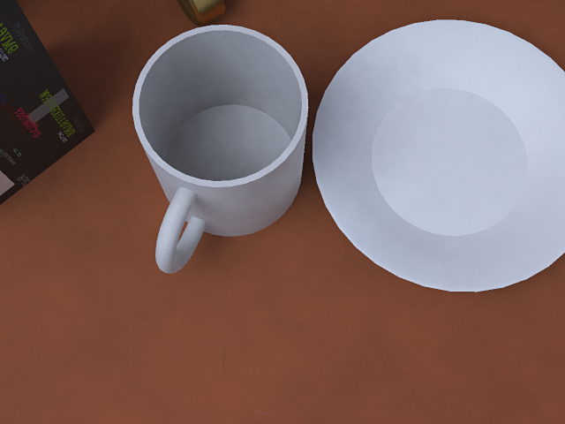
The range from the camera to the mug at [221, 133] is 459 mm.
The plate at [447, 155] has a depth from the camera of 456 mm.
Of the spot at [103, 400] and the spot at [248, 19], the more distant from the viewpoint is the spot at [248, 19].
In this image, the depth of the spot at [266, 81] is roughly 419 mm.
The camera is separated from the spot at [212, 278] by 439 mm.
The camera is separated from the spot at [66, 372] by 424 mm.
